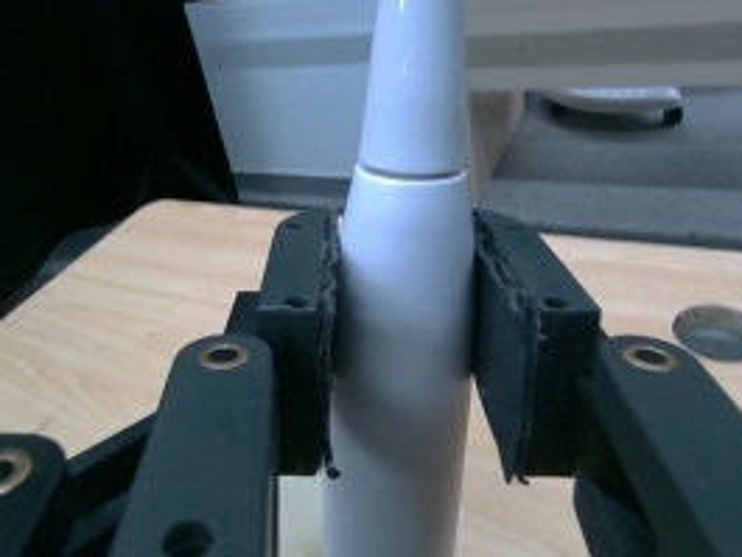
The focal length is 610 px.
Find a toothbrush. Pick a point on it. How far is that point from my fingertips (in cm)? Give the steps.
Where the fingertips would meet: pixel (394, 256), depth ≈ 11.2 cm
Toothbrush: pixel (401, 340), depth ≈ 9.1 cm
Forward = object depth − fingertip depth = 9.1 − 11.2 = -2.1 cm
Right of the fingertips ≈ 0.0 cm
Down from the fingertips ≈ 1.1 cm
Distance = √(forward² + right² + down²) = √((-2.1)² + 0.0² + 1.1²) = 2.4 cm
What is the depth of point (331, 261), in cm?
9.2
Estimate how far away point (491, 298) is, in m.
0.087
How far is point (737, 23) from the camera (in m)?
1.154
